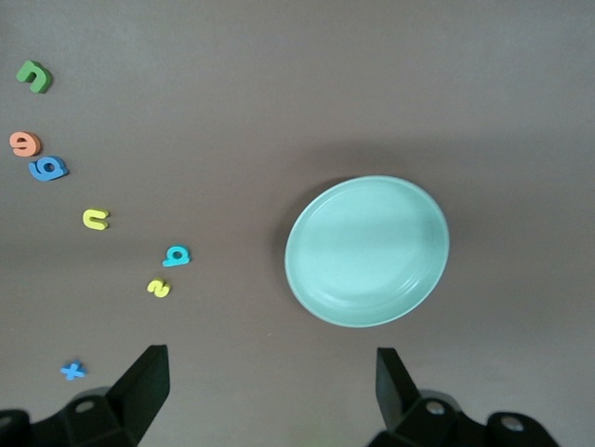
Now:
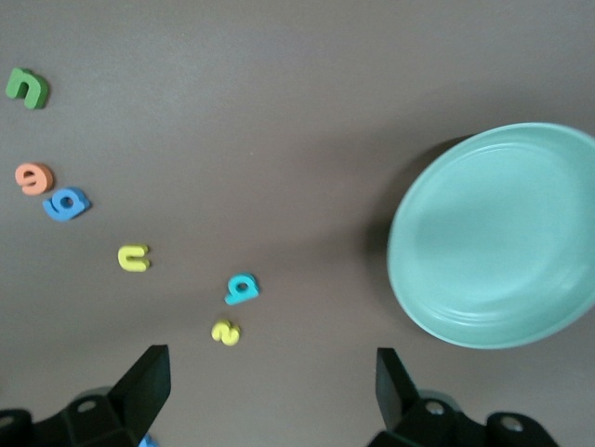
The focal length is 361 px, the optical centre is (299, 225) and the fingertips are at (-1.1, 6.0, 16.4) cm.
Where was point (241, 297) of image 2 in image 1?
[175, 262]
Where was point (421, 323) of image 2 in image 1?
[305, 303]
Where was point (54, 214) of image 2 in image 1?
[36, 174]
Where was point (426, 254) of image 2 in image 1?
[314, 254]
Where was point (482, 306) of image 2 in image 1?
[350, 297]
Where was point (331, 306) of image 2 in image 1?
[241, 280]
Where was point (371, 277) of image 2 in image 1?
[273, 263]
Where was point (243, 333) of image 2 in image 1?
[172, 290]
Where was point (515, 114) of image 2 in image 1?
[383, 167]
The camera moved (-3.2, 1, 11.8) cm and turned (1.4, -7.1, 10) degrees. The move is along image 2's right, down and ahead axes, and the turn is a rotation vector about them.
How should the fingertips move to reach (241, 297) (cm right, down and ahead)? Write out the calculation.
Same point in image 1: (175, 262)
Lens distortion: small
With the camera's turn undone = (175, 262) rotated by (-1.4, 7.1, -10) degrees = (231, 286)
Parallax in y = 286 − 297 = -11 px
Pixels from centre = 286 − 225 = 61 px
Depth = (focal length × move down − pixels from centre × move ahead) ÷ parallax = (361 × 1 − 61 × 11.8) ÷ (-11) = (361 − 719.8) ÷ (-11) = -358.8 ÷ (-11) = 32.6 cm
Right of the camera = (x − centre x) × depth ÷ focal length = (241 − 299) × 32.6 ÷ 361 = -5.2 cm
Down from the camera = (y − centre y) × depth ÷ focal length = (297 − 225) × 32.6 ÷ 361 = 6.5 cm
Offset = (right, down, depth) − fingertips = (-5.2, 6.5, 32.6) − (-1.1, 6.0, 16.4) = (-4.1, 0.5, 16.2) cm
Would the fingertips close on that exact spot? no
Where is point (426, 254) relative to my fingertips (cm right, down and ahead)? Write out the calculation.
Same point in image 1: (314, 254)
Lens distortion: small
With the camera's turn undone = (314, 254) rotated by (-1.4, 7.1, -10) degrees = (365, 256)
Parallax in x = 365 − 426 = -61 px
Pixels from centre = 365 − 299 = 66 px
Depth = (focal length × move right − pixels from centre × move ahead) ÷ parallax = (361 × (-3.2) − 66 × 11.8) ÷ (-61) = (-1155.2 − 778.8) ÷ (-61) = -1934 ÷ (-61) = 31.7 cm
Right of the camera = (x − centre x) × depth ÷ focal length = (426 − 299) × 31.7 ÷ 361 = 11.2 cm
Down from the camera = (y − centre y) × depth ÷ focal length = (254 − 225) × 31.7 ÷ 361 = 2.5 cm
Offset = (right, down, depth) − fingertips = (11.2, 2.5, 31.7) − (-1.1, 6.0, 16.4) = (12.3, -3.5, 15.3) cm
Would the fingertips close on that exact spot? no
